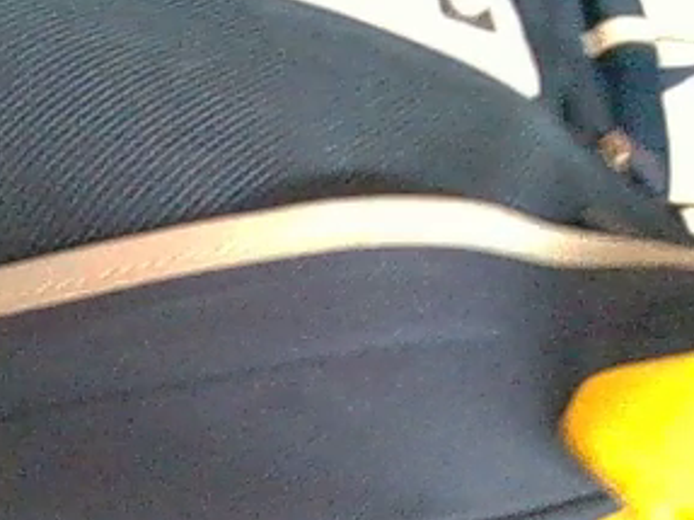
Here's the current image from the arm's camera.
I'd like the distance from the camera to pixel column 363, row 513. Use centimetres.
17.1 cm.
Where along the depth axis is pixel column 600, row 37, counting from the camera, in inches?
16.2 in.
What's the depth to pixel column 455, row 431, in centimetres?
18.1 cm.
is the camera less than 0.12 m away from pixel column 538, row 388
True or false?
False.
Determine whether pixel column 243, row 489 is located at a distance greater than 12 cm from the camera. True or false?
True.
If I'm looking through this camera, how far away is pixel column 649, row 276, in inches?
9.0 in.
